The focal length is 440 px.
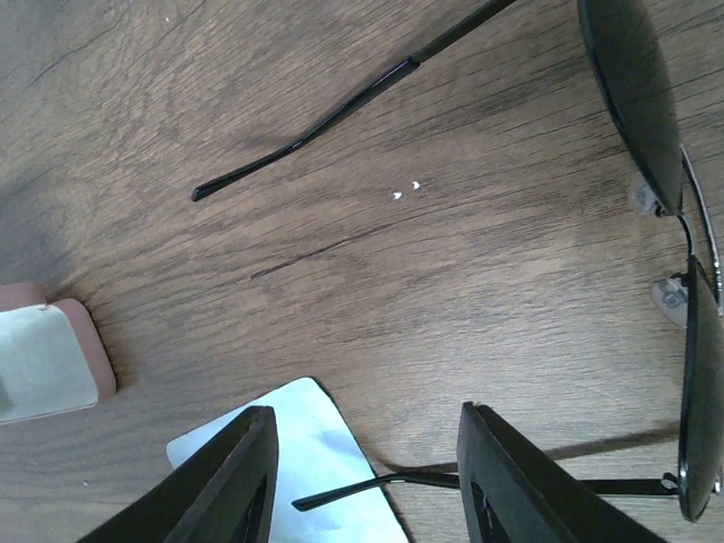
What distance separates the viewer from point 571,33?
12.5cm

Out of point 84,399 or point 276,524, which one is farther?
point 84,399

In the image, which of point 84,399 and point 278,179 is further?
point 84,399

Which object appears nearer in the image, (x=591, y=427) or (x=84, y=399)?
(x=591, y=427)

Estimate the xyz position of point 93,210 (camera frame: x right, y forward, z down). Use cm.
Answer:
(-15.0, 24.6, -3.4)

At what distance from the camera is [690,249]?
0.404 feet

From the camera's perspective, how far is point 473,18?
5.32 inches

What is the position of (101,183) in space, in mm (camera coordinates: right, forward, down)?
(-140, 237, -48)

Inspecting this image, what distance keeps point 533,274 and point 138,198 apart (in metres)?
0.194

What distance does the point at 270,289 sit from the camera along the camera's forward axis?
20.0 cm

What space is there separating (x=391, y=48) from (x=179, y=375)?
20.1 cm

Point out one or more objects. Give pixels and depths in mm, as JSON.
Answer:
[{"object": "table", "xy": [339, 283], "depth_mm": 183}, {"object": "sunglasses", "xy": [622, 91], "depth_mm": 80}]

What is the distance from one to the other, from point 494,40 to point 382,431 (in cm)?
15.5

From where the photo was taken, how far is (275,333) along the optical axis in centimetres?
20.6

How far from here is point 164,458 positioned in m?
0.275

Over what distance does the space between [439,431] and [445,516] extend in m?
0.041

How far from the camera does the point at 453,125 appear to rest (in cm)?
14.6

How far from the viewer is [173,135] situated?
0.204m
